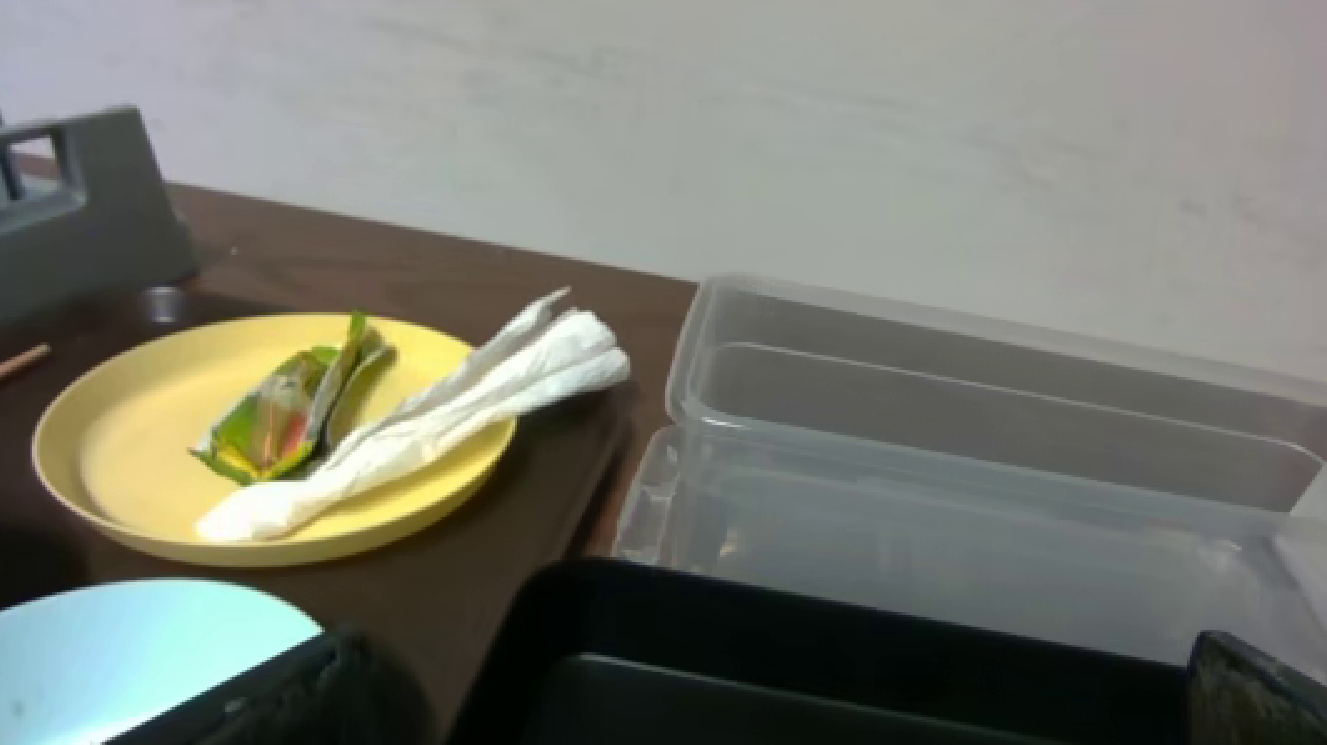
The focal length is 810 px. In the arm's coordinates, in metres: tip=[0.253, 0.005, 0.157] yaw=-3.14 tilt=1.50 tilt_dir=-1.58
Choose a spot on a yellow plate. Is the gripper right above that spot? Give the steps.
Yellow plate: at (123, 423)
Spot straight below the gripper: below the image
Error right in the image ≈ -0.269 m
Error up in the image ≈ 0.235 m
Image right, in the arm's axes = (cos(yaw), sin(yaw)) = (cos(-3.14), sin(-3.14)) = (-1.000, -0.002)
Image up, in the arm's axes = (-sin(yaw), cos(yaw)) = (0.002, -1.000)
Move = error right × image right + error up × image up = -0.269 × (-1.000, -0.002) + 0.235 × (0.002, -1.000) = (0.269, -0.234) m
New position = tip + move = (0.253, 0.005) + (0.269, -0.234) = (0.522, -0.229) m
Distance to move = √(0.269² + (-0.234)²) = 0.357 m
Lined up (within 0.02 m)? 0.357 ≥ 0.02, so no
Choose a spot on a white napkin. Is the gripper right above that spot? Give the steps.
White napkin: at (546, 361)
Spot straight below the gripper: below the image
Error right in the image ≈ -0.097 m
Error up in the image ≈ 0.289 m
Image right, in the arm's axes = (cos(yaw), sin(yaw)) = (cos(-3.14), sin(-3.14)) = (-1.000, -0.002)
Image up, in the arm's axes = (-sin(yaw), cos(yaw)) = (0.002, -1.000)
Move = error right × image right + error up × image up = -0.097 × (-1.000, -0.002) + 0.289 × (0.002, -1.000) = (0.098, -0.289) m
New position = tip + move = (0.253, 0.005) + (0.098, -0.289) = (0.351, -0.284) m
Distance to move = √(0.098² + (-0.289)²) = 0.305 m
Lined up (within 0.02 m)? 0.305 ≥ 0.02, so no
